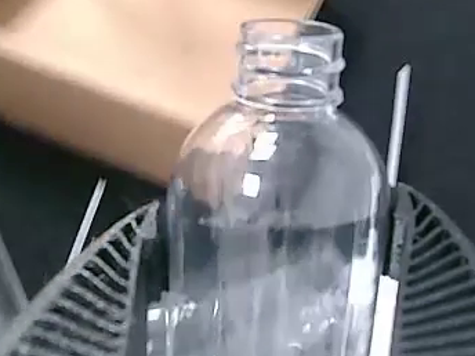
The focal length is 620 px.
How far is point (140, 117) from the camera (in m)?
0.23
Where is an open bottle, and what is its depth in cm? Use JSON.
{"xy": [269, 232], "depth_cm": 11.1}
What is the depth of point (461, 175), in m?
0.28
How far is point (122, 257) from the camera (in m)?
0.11
